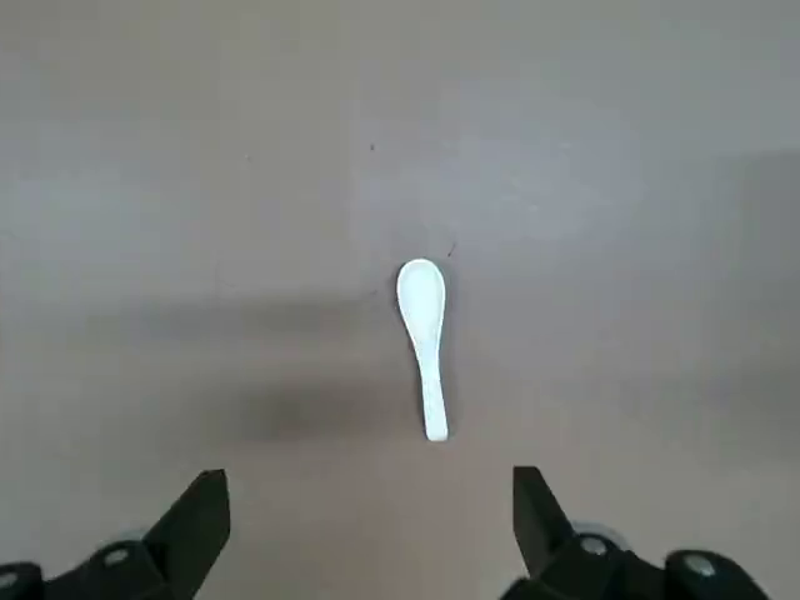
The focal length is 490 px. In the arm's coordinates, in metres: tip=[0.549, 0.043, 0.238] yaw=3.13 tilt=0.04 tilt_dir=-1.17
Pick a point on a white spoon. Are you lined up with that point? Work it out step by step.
White spoon: at (420, 281)
Spot straight below the gripper: (396, 347)
Offset right in the image ≈ 0.019 m
Offset up in the image ≈ 0.052 m
Image right, in the arm's axes = (cos(yaw), sin(yaw)) = (cos(3.13), sin(3.13)) = (-1.000, 0.012)
Image up, in the arm's axes = (-sin(yaw), cos(yaw)) = (-0.012, -1.000)
Move = offset right × image right + offset up × image up = 0.019 × (-1.000, 0.012) + 0.052 × (-0.012, -1.000) = (-0.020, -0.052) m
Target = tip + move = (0.549, 0.043) + (-0.020, -0.052) = (0.529, -0.009) m
Length of the move = √((-0.020)² + (-0.052)²) = 0.056 m
Lined up (within 0.02 m)? 0.056 ≥ 0.02, so no
